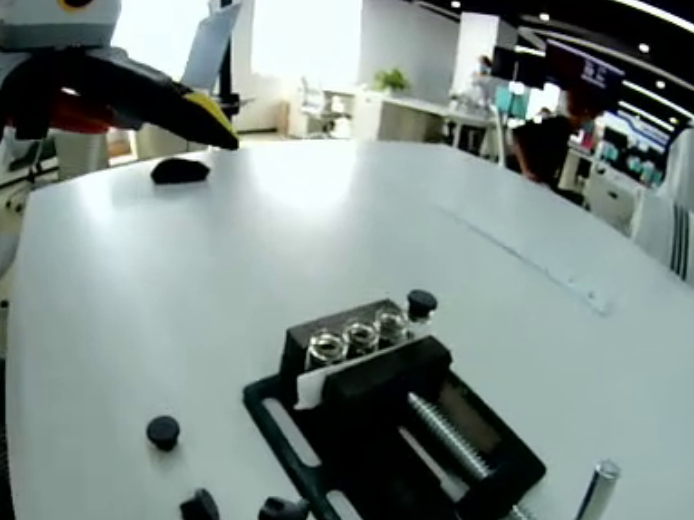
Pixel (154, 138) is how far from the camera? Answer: It's about 292.6 centimeters away.
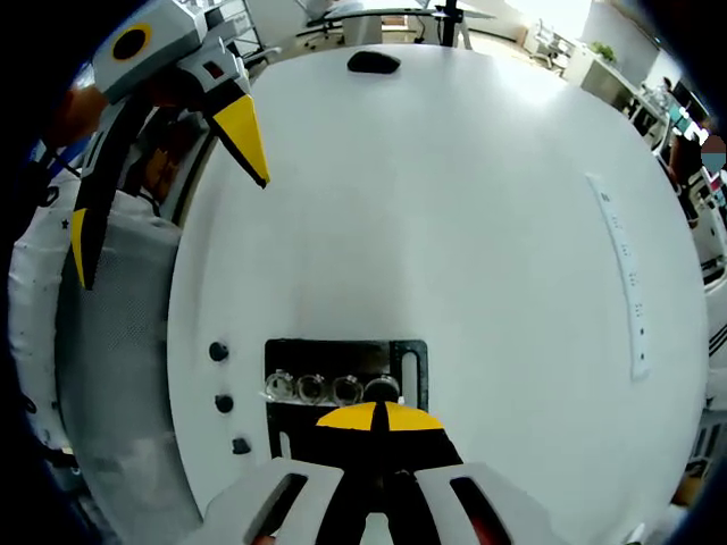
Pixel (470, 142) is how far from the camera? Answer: It's about 24.1 centimeters away.
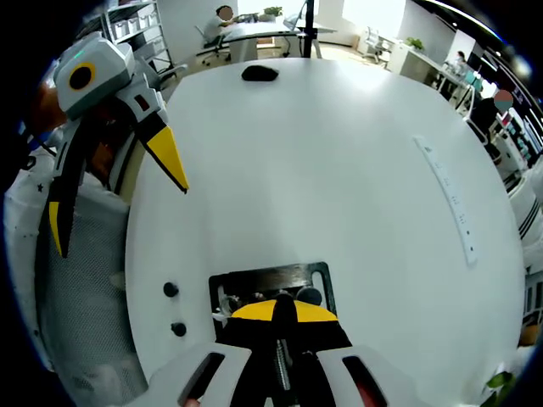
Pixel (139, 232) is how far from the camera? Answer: It's about 21.4 centimeters away.
